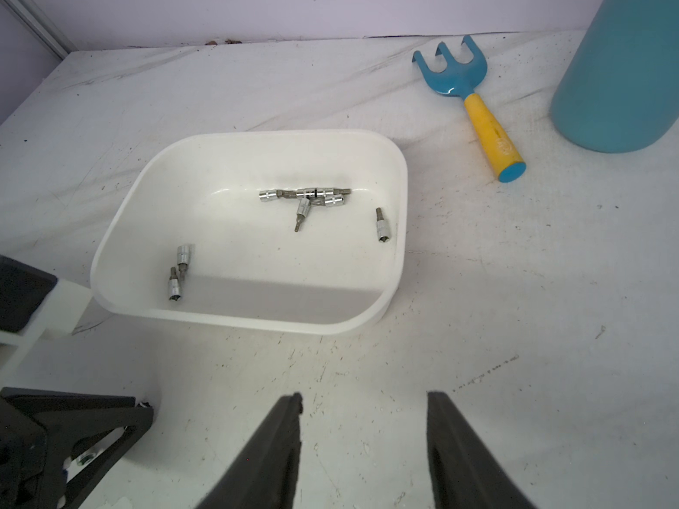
Question: Looking down from my wrist, is the blue vase off to my left?
Answer: No

Question: Measure the sideways offset of the yellow handle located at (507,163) from the jaws. I need it in centimetres.
Answer: Right 13cm

Question: Teleop question: on the wrist feed, do I drive up or down to aim at the blue vase?
Answer: Up

